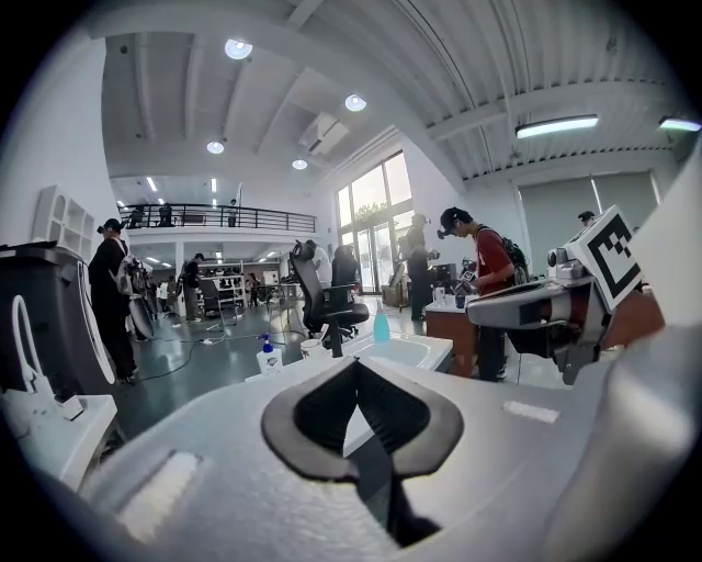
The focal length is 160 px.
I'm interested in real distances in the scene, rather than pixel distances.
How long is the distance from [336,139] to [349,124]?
2.194 feet

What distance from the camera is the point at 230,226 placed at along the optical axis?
184.93 inches

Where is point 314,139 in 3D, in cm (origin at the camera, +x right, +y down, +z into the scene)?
(-108.9, -389.5, 379.5)

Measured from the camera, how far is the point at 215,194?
5.01 m

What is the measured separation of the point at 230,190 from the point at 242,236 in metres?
2.42

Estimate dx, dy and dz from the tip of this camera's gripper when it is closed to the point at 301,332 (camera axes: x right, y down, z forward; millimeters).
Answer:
(-787, 754, 2248)

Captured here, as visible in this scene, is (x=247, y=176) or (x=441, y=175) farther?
(x=247, y=176)

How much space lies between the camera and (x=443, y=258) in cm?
343.0

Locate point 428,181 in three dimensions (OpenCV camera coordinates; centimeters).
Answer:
(182.3, -234.7, 348.3)

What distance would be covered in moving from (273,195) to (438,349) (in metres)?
6.99

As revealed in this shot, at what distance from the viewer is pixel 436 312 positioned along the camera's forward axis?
123.9 centimetres

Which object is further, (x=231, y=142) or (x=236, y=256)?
(x=236, y=256)

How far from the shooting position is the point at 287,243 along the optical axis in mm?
5826

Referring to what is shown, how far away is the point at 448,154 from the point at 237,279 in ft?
21.46

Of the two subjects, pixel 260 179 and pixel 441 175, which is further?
pixel 260 179

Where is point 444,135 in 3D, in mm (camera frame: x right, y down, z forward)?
(1166, -1820, 1554)

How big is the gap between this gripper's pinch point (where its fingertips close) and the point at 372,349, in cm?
64.2

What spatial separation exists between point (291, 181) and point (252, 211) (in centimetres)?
200.6

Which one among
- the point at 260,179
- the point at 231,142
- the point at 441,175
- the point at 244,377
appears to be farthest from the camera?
the point at 260,179

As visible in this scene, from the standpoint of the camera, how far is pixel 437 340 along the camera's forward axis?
0.63m

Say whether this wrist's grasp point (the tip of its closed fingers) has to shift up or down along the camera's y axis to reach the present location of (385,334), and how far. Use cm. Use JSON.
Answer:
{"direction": "down", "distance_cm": 21.3}

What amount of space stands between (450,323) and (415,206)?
3487mm

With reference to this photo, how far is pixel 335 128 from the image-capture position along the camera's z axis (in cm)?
383.7

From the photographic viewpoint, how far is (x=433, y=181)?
338.1 centimetres

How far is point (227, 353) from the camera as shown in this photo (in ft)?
5.24

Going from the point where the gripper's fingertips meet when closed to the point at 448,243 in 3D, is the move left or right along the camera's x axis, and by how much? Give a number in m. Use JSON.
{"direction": "right", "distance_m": 2.092}

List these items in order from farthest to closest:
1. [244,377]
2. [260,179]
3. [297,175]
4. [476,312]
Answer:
1. [297,175]
2. [260,179]
3. [244,377]
4. [476,312]
